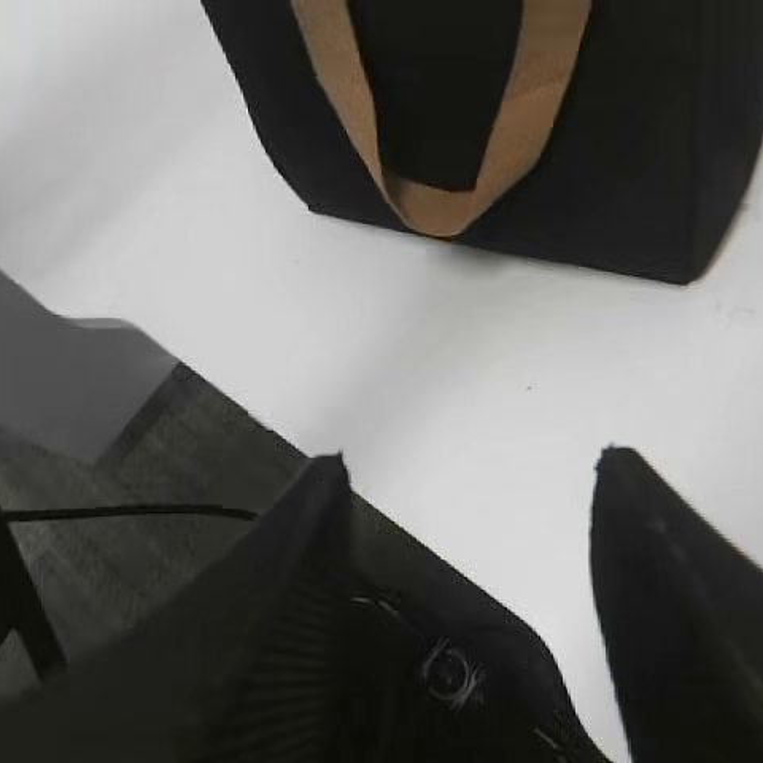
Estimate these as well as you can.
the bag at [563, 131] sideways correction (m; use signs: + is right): 0.044
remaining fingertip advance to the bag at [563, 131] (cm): 24.4
